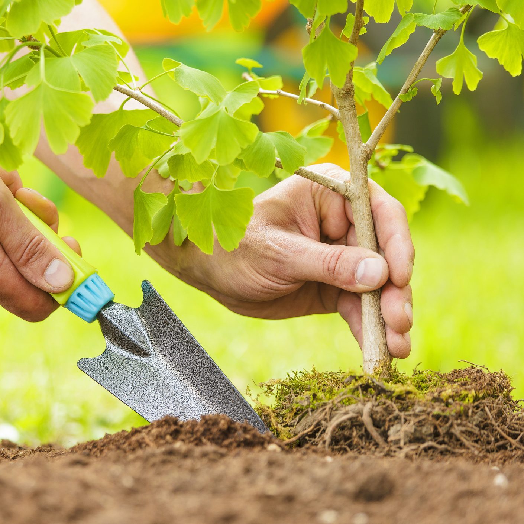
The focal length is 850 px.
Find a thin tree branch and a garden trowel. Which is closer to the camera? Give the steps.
Thin tree branch: pixel (179, 122), depth ≈ 45.4 cm
Garden trowel: pixel (146, 351), depth ≈ 51.1 cm
Comparison: 45.4 < 51.1
Answer: thin tree branch
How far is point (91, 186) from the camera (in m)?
0.622
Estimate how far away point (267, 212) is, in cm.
53.9
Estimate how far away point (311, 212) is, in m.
0.542
